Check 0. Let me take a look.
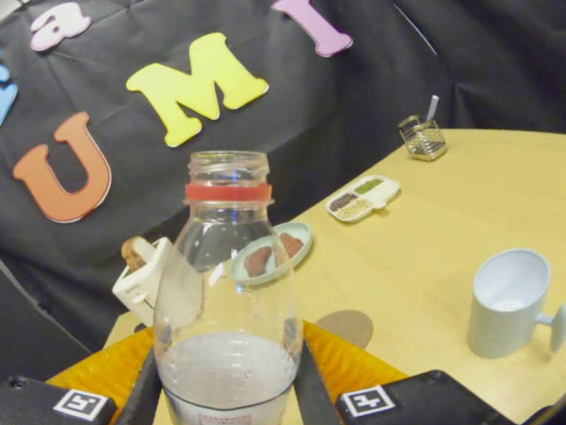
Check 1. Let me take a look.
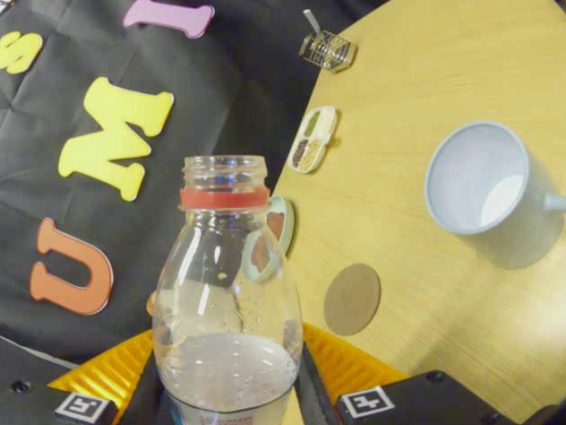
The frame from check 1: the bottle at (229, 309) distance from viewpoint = 3.6 inches.
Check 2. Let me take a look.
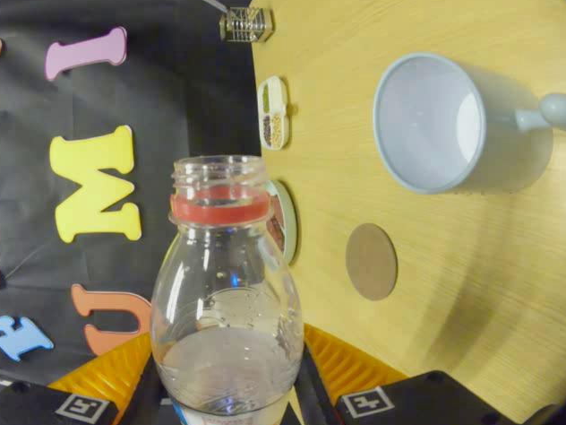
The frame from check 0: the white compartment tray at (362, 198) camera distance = 27.4 inches.
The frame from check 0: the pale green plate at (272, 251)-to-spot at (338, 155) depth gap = 30.9 inches.
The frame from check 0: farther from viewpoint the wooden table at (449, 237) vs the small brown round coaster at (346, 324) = The wooden table.
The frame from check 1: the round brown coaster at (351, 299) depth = 13.5 inches.
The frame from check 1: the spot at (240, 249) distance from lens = 3.7 inches.
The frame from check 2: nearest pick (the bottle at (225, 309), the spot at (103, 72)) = The bottle at (225, 309).
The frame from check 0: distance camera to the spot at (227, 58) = 29.9 inches.
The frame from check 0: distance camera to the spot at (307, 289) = 19.3 inches.
